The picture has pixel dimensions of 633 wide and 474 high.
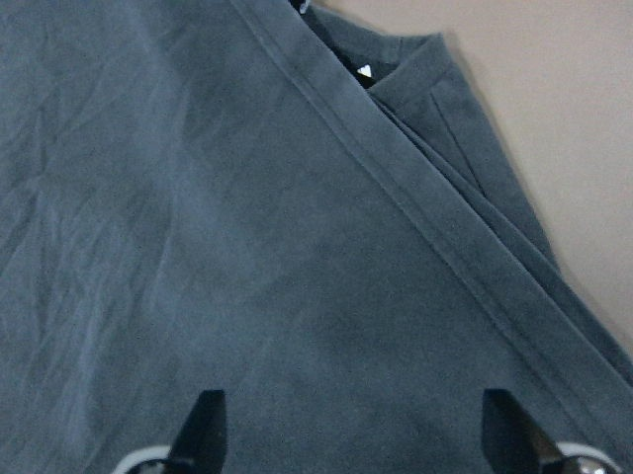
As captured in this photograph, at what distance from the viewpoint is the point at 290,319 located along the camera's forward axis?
7.80 inches

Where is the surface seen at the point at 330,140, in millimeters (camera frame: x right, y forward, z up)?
(6, 208, 43)

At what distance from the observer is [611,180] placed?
0.171 metres

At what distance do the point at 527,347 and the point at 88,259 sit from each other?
0.221 m

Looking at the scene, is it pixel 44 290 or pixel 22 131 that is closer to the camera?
pixel 44 290

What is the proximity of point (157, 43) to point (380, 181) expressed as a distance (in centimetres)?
15.4

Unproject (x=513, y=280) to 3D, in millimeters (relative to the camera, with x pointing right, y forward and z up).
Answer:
(73, 171, -17)

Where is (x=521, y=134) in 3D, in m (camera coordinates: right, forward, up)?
(0.084, 0.188, 0.041)

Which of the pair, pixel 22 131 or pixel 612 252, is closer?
pixel 612 252

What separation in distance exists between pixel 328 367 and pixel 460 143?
10.7cm

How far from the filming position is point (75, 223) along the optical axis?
0.854 ft

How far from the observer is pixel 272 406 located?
19.6cm

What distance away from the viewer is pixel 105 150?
0.862 ft

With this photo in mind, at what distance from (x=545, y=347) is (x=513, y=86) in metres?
0.108

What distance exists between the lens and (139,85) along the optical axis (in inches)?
10.15

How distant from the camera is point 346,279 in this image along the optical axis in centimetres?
19.3

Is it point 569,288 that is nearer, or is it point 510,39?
point 569,288

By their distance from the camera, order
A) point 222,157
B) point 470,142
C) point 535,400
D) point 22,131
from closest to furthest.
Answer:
point 535,400, point 470,142, point 222,157, point 22,131

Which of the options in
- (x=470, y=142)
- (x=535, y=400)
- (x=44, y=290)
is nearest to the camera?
(x=535, y=400)

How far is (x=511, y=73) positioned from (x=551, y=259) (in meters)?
0.082

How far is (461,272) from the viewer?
17.9 cm

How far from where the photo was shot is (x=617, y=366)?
0.517 ft

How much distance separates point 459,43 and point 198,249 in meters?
0.155
